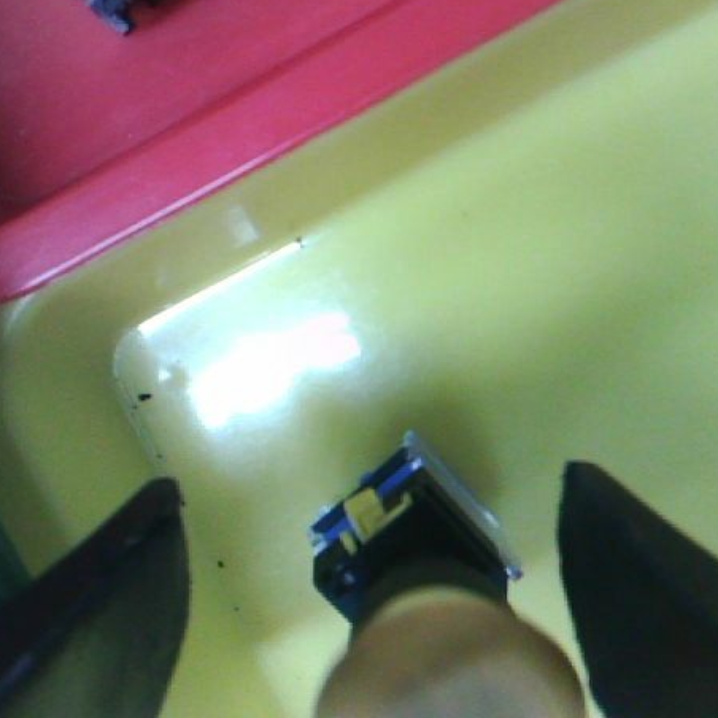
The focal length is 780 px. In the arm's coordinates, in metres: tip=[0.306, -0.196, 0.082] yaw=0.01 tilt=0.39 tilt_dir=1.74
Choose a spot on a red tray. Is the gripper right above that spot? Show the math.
Red tray: at (32, 137)
Going straight down, the gripper lands at: (394, 493)
Error right in the image ≈ -0.084 m
Error up in the image ≈ 0.078 m
Image right, in the arm's axes = (cos(yaw), sin(yaw)) = (cos(0.01), sin(0.01)) = (1.000, 0.010)
Image up, in the arm's axes = (-sin(yaw), cos(yaw)) = (-0.010, 1.000)
Move = error right × image right + error up × image up = -0.084 × (1.000, 0.010) + 0.078 × (-0.010, 1.000) = (-0.085, 0.077) m
Target = tip + move = (0.306, -0.196) + (-0.085, 0.077) = (0.221, -0.119) m
Length of the move = √((-0.085)² + 0.077²) = 0.115 m
Lined up (within 0.02 m)? 0.115 ≥ 0.02, so no
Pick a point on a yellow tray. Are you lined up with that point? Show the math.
Yellow tray: at (594, 245)
Going straight down, the gripper lands at: (394, 493)
Error right in the image ≈ 0.045 m
Error up in the image ≈ 0.050 m
Image right, in the arm's axes = (cos(yaw), sin(yaw)) = (cos(0.01), sin(0.01)) = (1.000, 0.010)
Image up, in the arm's axes = (-sin(yaw), cos(yaw)) = (-0.010, 1.000)
Move = error right × image right + error up × image up = 0.045 × (1.000, 0.010) + 0.050 × (-0.010, 1.000) = (0.044, 0.050) m
Target = tip + move = (0.306, -0.196) + (0.044, 0.050) = (0.350, -0.146) m
Length of the move = √(0.044² + 0.050²) = 0.067 m
Lined up (within 0.02 m)? 0.067 ≥ 0.02, so no
